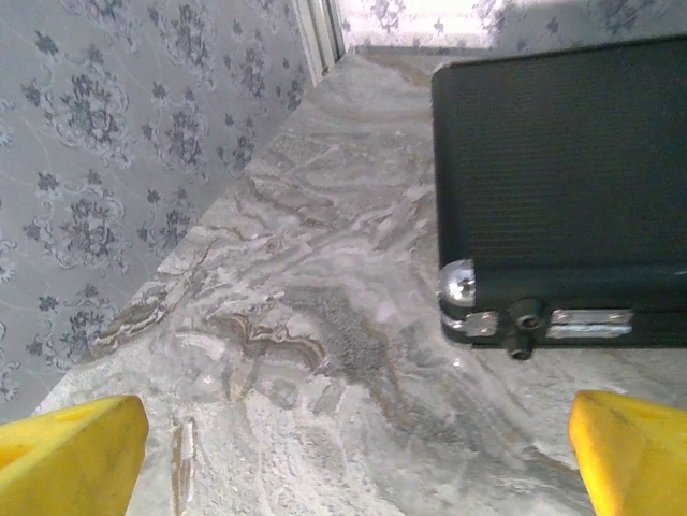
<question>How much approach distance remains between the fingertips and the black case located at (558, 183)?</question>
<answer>13.7 centimeters forward.</answer>
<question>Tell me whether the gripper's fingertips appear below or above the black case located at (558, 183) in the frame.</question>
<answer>The gripper's fingertips appear below the black case located at (558, 183) in the frame.</answer>
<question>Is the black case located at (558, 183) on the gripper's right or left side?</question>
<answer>Hmm, right.</answer>
